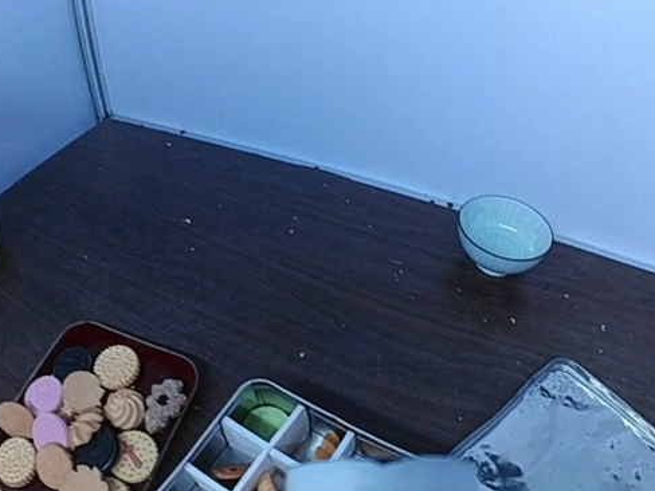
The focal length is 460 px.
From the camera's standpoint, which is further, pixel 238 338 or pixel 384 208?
pixel 384 208

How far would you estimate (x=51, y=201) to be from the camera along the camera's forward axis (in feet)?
1.996

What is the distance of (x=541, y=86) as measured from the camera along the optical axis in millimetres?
472

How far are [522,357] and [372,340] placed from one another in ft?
0.508

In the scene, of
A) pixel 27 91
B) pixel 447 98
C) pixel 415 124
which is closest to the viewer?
pixel 447 98

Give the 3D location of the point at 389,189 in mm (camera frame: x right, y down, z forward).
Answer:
(87, -78, 629)

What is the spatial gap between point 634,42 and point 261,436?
0.546 m

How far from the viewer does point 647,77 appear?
1.313ft

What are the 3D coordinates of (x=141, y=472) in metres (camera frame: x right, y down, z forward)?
(-0.157, 0.185, 0.324)

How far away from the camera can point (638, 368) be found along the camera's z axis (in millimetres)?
402

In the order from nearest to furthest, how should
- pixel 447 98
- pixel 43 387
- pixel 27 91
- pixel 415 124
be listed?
pixel 43 387
pixel 447 98
pixel 415 124
pixel 27 91

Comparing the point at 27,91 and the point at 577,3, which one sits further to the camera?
the point at 27,91

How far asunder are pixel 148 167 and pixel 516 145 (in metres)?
0.537

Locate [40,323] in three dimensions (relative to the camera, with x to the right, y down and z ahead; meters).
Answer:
(-0.327, 0.088, 0.444)

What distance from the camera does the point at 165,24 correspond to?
2.124ft

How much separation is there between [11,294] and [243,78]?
0.445 m

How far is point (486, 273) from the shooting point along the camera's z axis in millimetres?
506

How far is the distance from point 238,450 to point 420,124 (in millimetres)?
446

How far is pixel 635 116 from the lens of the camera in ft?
1.422

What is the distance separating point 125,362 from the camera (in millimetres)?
398

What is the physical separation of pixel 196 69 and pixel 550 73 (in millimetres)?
524

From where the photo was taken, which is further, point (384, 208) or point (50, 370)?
point (384, 208)

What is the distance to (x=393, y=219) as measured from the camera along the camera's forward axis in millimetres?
581
